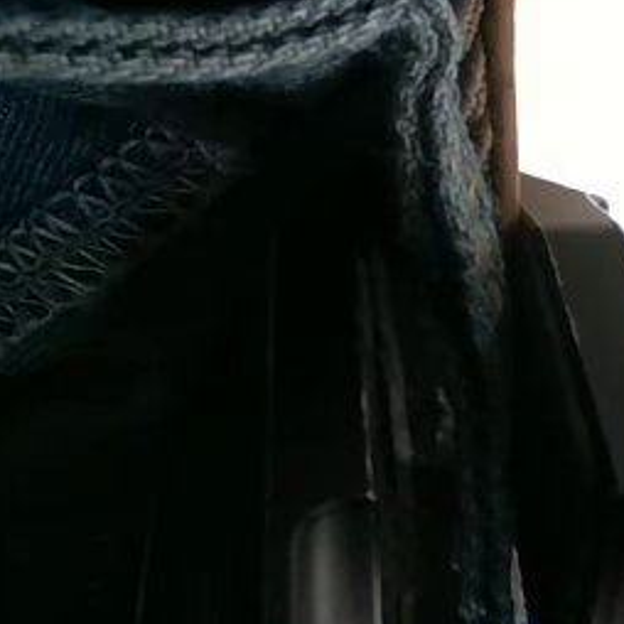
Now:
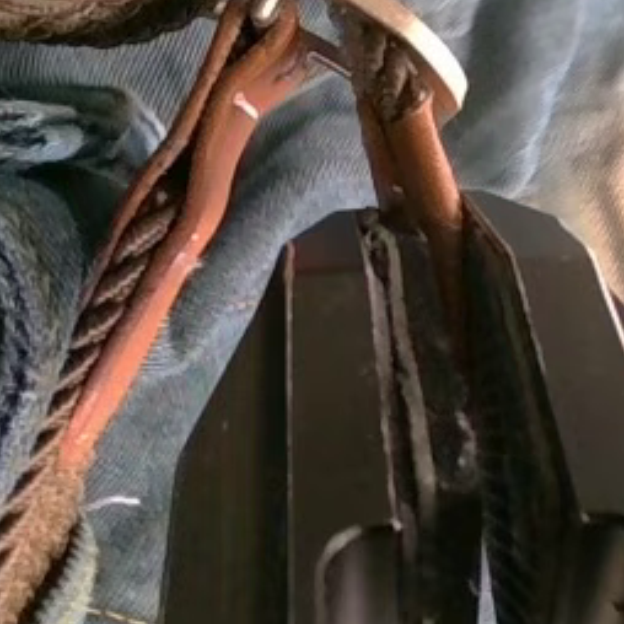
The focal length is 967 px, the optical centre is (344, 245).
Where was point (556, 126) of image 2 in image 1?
hidden
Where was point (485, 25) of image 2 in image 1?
hidden
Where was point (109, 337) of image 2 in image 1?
moved
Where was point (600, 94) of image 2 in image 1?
hidden
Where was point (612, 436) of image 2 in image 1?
on the gripper
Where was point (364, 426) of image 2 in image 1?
on the gripper
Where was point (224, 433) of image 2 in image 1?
on the gripper
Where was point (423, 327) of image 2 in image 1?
on the gripper
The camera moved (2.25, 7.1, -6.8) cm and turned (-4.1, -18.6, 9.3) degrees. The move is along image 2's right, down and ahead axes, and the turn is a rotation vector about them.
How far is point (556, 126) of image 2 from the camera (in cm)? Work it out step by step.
Match in image 1: hidden, so can't triangulate
Depth ≈ 29.7 cm
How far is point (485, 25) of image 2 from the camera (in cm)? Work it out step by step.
Match in image 1: hidden, so can't triangulate
Depth ≈ 26.7 cm
